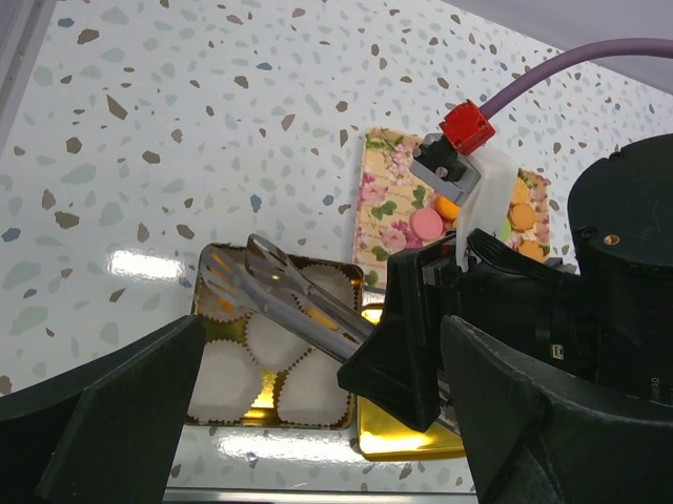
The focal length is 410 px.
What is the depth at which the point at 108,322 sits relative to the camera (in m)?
0.402

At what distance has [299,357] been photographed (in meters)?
0.427

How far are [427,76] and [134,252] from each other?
18.28 inches

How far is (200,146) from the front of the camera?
0.469m

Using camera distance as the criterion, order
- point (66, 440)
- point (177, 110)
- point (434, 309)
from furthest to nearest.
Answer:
point (177, 110) > point (434, 309) > point (66, 440)

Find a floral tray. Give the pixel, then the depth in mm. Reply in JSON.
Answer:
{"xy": [384, 206], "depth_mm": 526}

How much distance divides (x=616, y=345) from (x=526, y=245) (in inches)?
17.19

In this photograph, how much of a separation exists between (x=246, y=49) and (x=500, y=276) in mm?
454

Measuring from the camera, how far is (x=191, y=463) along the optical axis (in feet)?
1.309

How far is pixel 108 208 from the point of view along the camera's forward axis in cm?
42.4

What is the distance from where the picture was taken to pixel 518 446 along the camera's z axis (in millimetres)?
85

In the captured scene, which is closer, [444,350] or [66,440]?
[66,440]

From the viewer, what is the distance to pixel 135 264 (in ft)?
1.381

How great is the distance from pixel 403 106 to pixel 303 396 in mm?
405

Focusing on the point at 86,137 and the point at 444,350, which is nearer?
the point at 444,350

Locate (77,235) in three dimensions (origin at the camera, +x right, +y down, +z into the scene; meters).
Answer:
(-0.268, -0.020, 0.410)

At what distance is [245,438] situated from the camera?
1.374 feet

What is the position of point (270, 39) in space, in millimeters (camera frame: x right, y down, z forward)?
(-94, -280, 528)
